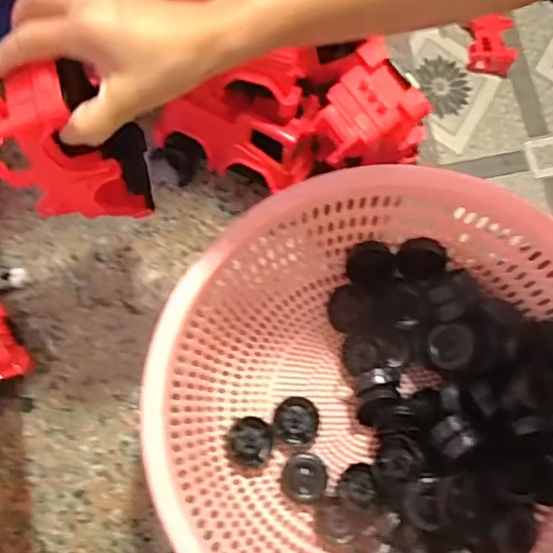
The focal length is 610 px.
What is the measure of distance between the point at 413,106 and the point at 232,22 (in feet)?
0.67

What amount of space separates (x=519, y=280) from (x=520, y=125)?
950 millimetres

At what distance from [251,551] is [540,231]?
14.38 inches

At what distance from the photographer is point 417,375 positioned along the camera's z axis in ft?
1.99

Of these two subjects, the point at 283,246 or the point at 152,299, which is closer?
the point at 283,246

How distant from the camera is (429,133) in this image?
1.35 metres

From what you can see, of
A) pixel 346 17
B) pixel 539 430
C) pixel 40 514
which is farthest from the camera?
pixel 40 514

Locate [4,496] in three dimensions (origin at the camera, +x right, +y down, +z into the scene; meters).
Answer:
(-0.268, 0.217, 0.581)

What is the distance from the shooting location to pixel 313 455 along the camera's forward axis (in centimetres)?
58.7

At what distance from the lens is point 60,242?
24.90 inches

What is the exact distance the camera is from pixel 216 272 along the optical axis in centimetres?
50.3

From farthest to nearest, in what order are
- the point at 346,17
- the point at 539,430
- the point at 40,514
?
the point at 40,514 > the point at 539,430 > the point at 346,17

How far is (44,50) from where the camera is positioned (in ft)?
1.19

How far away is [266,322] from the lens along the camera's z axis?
609 millimetres

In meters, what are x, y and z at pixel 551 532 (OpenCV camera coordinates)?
(0.234, 0.219, 0.519)

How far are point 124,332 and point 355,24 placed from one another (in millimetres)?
374

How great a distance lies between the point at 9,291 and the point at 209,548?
0.34 metres

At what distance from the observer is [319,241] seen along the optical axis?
58.2 centimetres

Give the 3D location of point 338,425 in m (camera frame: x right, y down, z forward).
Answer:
(0.061, 0.147, 0.598)

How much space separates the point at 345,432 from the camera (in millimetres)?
596

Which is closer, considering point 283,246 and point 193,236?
point 283,246

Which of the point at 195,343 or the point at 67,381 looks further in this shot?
the point at 67,381

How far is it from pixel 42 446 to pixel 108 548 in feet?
0.39
